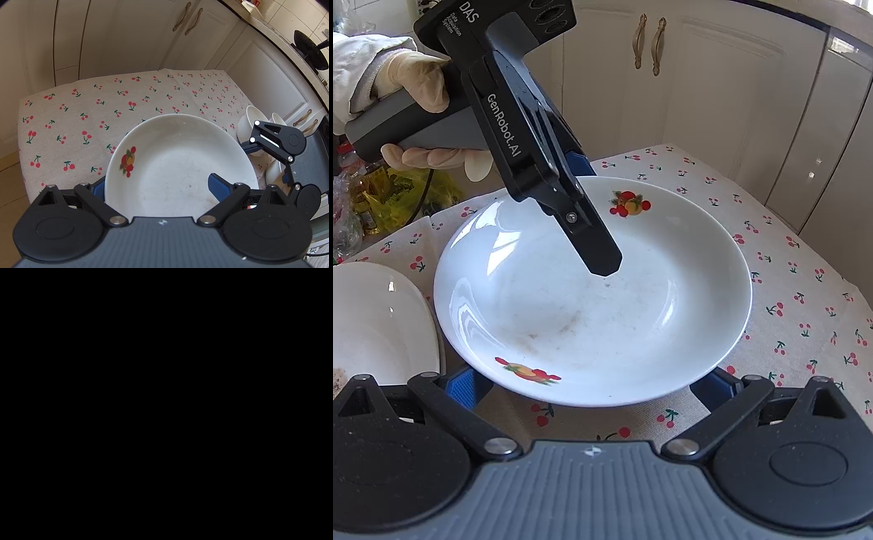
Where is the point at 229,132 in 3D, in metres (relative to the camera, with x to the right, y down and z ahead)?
(0.133, -0.012, 0.287)

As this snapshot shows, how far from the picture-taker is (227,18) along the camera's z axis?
53.8cm

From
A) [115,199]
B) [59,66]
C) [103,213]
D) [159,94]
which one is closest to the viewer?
[103,213]

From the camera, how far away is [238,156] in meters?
0.184

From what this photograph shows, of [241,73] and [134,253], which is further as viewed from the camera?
[241,73]

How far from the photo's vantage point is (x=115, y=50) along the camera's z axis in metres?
0.436

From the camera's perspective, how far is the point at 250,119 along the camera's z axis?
296mm

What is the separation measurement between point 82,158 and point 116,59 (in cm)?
44.4

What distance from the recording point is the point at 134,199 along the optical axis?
0.454 feet

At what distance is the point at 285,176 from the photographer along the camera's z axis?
0.153 meters

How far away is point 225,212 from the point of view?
63 mm

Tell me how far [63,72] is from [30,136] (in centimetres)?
34.5

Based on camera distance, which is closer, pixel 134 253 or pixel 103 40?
pixel 134 253

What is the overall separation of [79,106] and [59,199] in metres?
0.147

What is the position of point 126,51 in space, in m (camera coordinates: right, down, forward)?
(-0.130, -0.303, 0.465)

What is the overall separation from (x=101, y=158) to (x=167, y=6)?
1.666ft

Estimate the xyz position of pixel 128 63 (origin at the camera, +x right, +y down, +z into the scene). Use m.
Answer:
(-0.133, -0.284, 0.526)

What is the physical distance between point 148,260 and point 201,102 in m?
0.296

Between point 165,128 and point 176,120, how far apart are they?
0.016 meters

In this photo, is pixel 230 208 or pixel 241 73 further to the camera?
pixel 241 73

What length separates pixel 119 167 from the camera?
132 millimetres

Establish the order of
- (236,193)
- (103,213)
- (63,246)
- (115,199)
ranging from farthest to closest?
(115,199) → (236,193) → (103,213) → (63,246)

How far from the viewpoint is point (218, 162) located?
0.192 m
